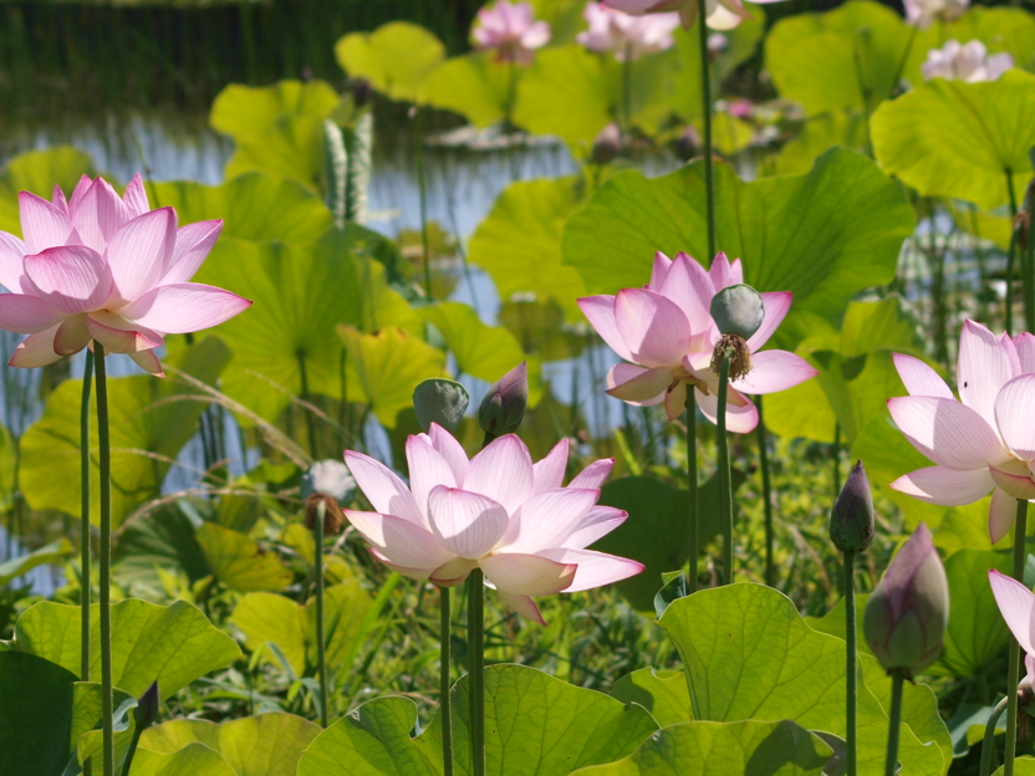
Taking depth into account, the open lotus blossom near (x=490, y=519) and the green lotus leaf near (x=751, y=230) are 3.1 feet apart.
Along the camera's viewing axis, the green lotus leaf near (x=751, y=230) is 7.0 feet out.
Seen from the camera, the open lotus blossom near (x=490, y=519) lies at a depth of 4.2 feet.
